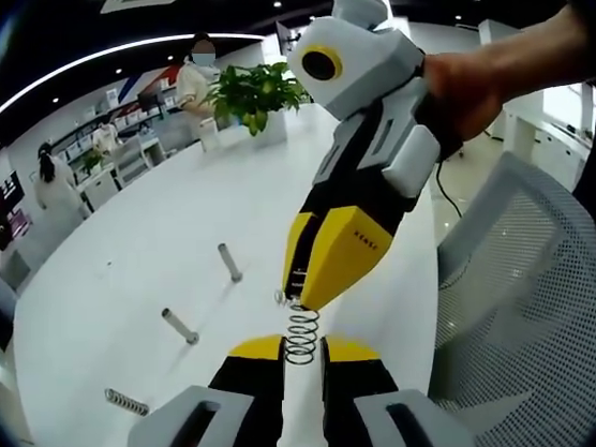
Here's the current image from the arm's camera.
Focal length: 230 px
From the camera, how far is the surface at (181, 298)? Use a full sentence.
The picture puts the surface at (181, 298) at a depth of 275 mm.
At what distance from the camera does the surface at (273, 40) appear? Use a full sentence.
The depth of the surface at (273, 40) is 4512 mm.
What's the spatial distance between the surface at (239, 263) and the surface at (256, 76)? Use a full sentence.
Between the surface at (239, 263) and the surface at (256, 76), the distance is 622 mm.
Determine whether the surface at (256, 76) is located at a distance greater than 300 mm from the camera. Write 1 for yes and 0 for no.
1
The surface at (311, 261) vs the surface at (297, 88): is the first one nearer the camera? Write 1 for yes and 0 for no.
1
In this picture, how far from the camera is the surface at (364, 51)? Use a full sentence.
The surface at (364, 51) has a depth from the camera of 93 mm.
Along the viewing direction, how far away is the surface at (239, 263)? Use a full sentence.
From the viewpoint of this photo, the surface at (239, 263) is 317 mm away.
